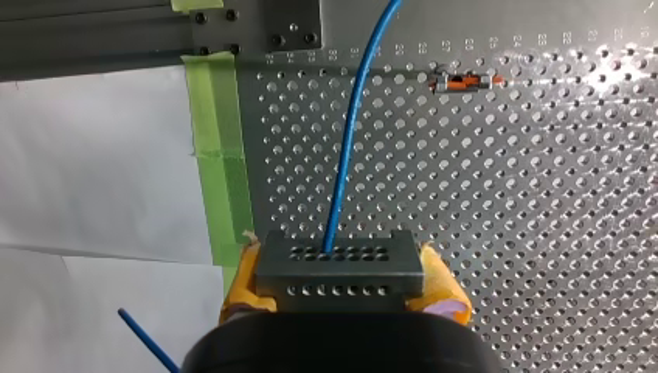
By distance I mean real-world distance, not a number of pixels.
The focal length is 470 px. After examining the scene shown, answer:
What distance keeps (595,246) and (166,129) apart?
1.407 feet

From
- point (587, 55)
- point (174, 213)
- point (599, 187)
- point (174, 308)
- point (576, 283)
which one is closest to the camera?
point (587, 55)

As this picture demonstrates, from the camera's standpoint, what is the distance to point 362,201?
1.508 feet

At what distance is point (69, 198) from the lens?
1.692 ft

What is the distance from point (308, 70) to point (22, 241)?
0.395 m

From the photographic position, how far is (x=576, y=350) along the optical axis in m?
0.471

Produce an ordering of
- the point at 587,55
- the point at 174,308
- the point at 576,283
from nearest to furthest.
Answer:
the point at 587,55 < the point at 576,283 < the point at 174,308

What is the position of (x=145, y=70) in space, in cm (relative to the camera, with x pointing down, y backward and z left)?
(-12.6, -45.8, 18.2)

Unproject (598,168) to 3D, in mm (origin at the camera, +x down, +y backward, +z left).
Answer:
(-28, -420, -239)

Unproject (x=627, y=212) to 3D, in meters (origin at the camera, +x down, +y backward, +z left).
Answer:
(0.011, -0.426, -0.269)

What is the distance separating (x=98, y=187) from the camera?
0.504 meters

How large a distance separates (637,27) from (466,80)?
0.734 ft

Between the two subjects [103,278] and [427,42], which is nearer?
[427,42]

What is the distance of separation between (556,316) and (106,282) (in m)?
0.485

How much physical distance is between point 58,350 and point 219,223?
29.6cm

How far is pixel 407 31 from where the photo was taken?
412 mm

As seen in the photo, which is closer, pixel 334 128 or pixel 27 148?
pixel 334 128

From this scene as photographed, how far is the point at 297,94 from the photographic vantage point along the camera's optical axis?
0.441m

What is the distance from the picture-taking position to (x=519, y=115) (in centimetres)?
41.7

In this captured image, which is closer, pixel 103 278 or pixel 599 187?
pixel 599 187

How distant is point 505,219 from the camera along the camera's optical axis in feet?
1.457

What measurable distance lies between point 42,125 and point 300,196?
28.3 cm

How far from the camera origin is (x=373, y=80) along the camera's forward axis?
0.427 metres
